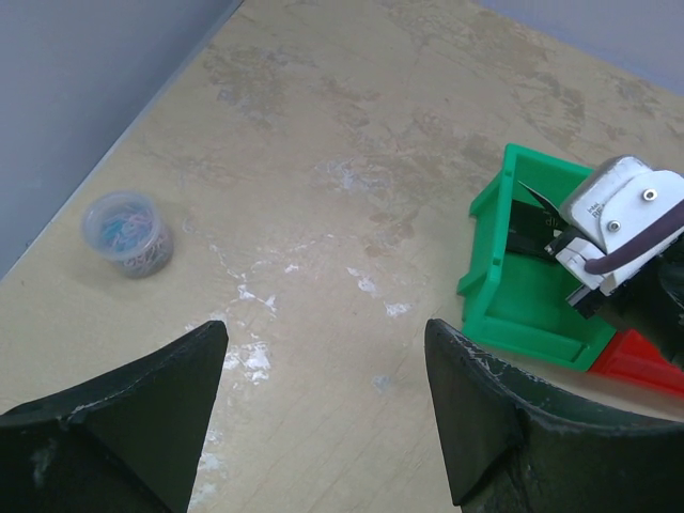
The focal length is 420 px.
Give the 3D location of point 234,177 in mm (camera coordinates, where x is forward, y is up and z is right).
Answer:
(423, 84, -115)

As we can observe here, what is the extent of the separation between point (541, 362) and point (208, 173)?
0.38 m

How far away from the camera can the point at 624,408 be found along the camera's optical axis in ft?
1.28

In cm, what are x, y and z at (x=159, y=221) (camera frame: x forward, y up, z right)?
(34.7, 3.2, -15.7)

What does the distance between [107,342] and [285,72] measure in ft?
1.13

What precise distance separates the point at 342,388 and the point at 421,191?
22.0 cm

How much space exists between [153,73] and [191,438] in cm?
46.6

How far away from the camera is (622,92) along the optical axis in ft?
1.78

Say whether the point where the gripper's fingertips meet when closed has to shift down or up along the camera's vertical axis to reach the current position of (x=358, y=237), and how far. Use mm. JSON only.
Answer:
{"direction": "up", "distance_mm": 47}

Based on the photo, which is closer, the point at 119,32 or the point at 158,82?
the point at 119,32

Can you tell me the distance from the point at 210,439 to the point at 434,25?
0.55 m

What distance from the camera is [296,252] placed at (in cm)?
40.3

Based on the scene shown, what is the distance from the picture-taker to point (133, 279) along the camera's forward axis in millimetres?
374

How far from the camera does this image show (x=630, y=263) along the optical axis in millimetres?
213

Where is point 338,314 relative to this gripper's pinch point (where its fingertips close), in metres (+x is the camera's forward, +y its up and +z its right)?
(0.239, -0.026, 0.000)

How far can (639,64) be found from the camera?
0.55 meters

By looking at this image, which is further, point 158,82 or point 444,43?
point 444,43

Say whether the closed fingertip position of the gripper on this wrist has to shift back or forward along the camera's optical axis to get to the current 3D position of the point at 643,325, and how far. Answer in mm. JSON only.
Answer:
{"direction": "forward", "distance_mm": 100}

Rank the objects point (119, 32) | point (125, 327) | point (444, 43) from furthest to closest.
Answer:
1. point (444, 43)
2. point (119, 32)
3. point (125, 327)

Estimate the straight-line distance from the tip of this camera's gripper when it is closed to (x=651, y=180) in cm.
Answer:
16.7

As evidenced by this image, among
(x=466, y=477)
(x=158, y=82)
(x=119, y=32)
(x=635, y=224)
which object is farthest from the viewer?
(x=158, y=82)

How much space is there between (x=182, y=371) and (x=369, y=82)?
0.46 metres

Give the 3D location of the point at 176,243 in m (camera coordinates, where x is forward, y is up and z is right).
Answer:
(0.391, 0.016, -0.161)

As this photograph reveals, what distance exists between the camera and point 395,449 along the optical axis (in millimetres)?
352

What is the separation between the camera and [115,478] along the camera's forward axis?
0.08 metres

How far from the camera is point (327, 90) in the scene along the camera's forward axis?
48.0 cm

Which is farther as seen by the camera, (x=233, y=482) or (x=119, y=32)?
(x=119, y=32)
